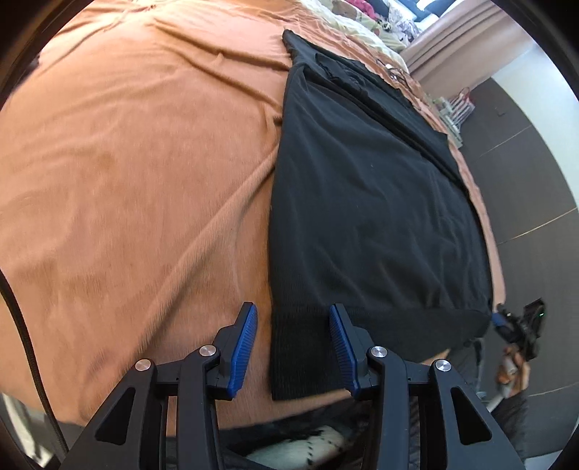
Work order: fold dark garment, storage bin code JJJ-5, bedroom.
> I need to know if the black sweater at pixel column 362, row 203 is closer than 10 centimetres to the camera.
No.
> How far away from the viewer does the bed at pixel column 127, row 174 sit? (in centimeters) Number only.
10.8
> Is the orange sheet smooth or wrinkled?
Wrinkled
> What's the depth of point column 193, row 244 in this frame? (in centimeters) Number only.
11.8
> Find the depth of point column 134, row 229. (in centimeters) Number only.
10.3
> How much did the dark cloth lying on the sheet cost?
Can't tell from the photo
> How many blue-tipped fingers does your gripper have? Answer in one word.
Two
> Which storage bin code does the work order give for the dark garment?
JJJ-5
